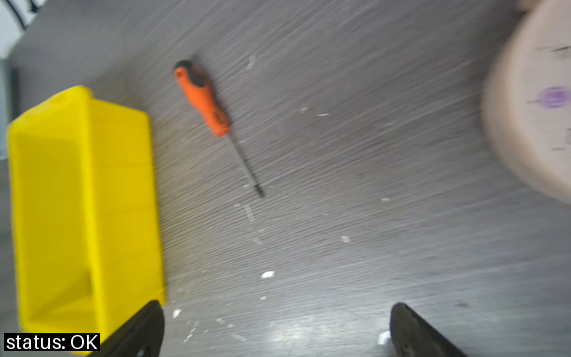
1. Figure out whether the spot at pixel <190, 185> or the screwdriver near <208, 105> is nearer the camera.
The screwdriver near <208, 105> is closest.
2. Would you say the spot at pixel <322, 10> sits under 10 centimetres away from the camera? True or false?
False
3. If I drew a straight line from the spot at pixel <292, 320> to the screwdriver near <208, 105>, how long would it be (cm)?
Just about 20.6 centimetres.
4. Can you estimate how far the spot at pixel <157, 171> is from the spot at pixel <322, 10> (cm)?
Around 24.6 centimetres.
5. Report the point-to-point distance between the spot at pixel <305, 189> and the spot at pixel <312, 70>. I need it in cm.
approx 9.5 centimetres
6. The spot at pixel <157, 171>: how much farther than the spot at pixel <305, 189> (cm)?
That's about 8.3 centimetres.
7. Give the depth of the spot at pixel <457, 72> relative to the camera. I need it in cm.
Maybe 16.1 centimetres.
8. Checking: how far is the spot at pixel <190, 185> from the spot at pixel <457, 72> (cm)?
Just about 25.9 centimetres.
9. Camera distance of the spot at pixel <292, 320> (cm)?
Estimated at 21.9 centimetres.
